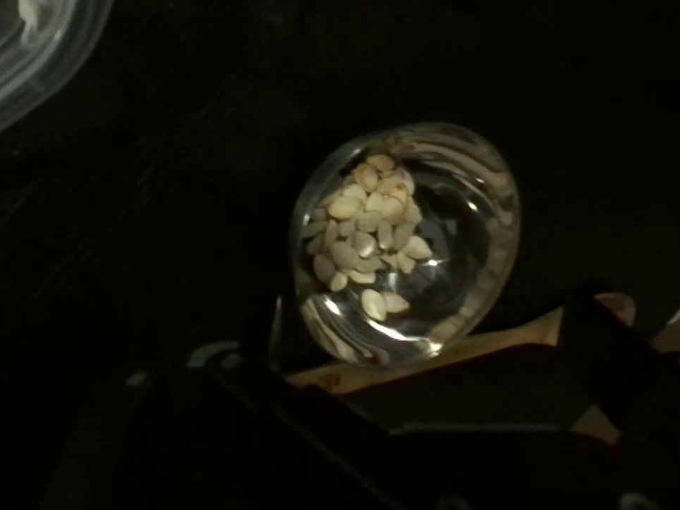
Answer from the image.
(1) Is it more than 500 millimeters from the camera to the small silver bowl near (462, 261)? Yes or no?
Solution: No
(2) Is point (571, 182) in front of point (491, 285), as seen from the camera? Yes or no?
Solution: No
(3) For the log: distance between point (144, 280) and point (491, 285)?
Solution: 174 millimeters
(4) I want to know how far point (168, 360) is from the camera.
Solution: 276 millimeters
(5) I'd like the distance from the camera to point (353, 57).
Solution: 256 millimeters
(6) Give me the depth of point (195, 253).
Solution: 259 millimeters
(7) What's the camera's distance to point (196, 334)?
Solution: 277 millimeters
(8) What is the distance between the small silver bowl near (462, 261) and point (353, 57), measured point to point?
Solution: 118 millimeters
